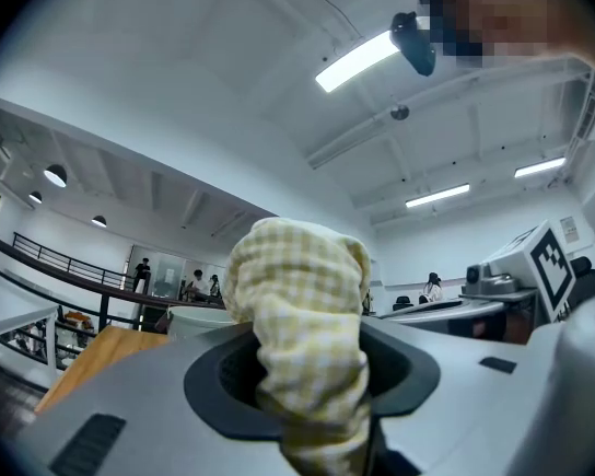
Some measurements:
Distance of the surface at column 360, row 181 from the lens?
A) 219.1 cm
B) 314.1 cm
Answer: B)
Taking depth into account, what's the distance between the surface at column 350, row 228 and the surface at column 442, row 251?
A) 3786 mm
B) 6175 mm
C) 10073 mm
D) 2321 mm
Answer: D)
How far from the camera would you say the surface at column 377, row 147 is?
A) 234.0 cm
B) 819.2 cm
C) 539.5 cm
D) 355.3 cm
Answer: A)
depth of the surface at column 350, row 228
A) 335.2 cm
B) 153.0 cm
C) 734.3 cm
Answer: A)
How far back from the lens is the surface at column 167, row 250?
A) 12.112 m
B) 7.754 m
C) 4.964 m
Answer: C)
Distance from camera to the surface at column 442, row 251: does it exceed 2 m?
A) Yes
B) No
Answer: A)
